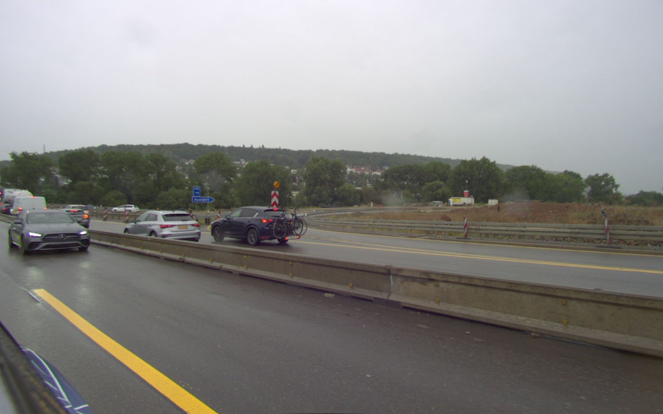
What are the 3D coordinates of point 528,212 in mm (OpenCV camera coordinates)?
(39957, 1197, 68257)

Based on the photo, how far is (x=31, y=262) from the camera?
9.89m

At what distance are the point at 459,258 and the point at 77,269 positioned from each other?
34.8 feet

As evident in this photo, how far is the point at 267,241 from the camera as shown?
13.7 m

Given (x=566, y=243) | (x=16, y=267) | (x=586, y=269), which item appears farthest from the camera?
(x=566, y=243)

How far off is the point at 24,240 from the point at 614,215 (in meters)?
25.3

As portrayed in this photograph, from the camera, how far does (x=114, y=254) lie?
11777 mm

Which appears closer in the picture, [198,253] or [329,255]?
[198,253]

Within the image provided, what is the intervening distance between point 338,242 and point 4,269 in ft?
37.4

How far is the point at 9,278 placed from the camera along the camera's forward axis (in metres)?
7.81

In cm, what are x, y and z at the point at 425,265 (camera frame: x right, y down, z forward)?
(270, 157, 934)

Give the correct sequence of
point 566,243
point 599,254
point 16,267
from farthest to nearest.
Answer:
point 566,243 → point 599,254 → point 16,267

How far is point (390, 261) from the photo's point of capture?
10.0 meters

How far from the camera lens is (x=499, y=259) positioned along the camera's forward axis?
10.5 meters

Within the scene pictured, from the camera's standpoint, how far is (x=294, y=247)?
45.7 feet

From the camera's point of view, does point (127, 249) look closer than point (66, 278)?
No

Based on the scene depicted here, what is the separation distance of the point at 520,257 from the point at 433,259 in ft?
9.54

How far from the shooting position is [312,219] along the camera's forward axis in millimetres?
13997

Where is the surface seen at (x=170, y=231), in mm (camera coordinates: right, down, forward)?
(-5651, 897, 12456)

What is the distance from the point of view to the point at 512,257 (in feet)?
36.0

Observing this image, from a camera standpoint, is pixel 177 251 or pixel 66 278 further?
pixel 177 251

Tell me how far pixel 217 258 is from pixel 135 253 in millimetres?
5045

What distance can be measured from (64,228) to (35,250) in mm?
1130
